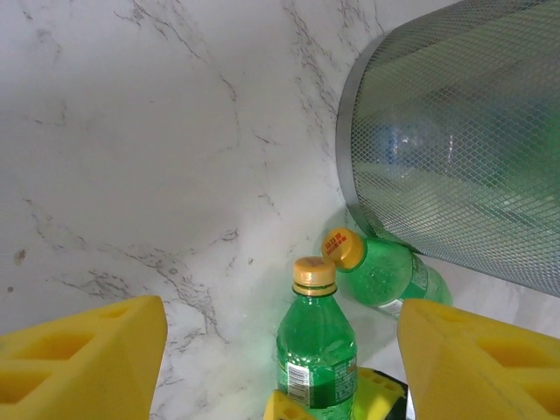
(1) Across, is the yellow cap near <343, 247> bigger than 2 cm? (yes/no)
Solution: Yes.
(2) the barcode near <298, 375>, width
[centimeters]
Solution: 1.6 cm.
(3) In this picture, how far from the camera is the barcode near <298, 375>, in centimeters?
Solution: 23.4 cm.
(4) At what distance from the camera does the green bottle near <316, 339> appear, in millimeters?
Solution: 237 mm.
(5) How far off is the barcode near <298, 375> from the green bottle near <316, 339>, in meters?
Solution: 0.027 m.
